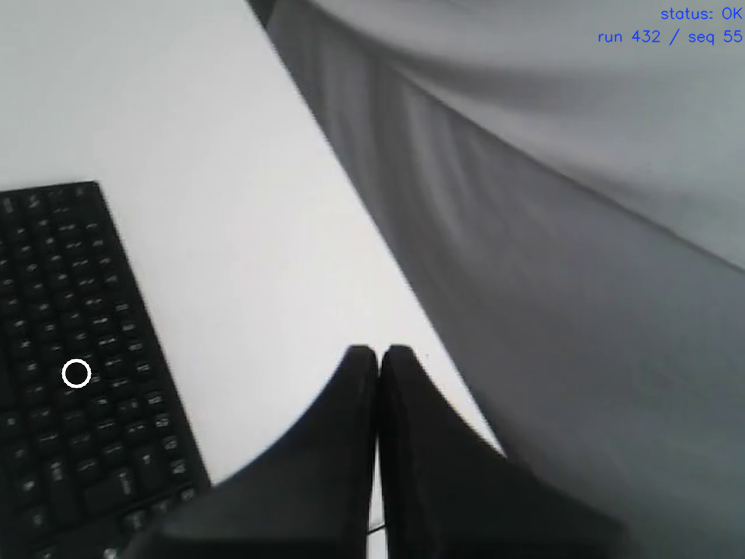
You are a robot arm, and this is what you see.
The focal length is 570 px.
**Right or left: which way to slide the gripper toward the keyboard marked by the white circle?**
left

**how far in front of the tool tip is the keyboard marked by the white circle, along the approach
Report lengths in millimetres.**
290

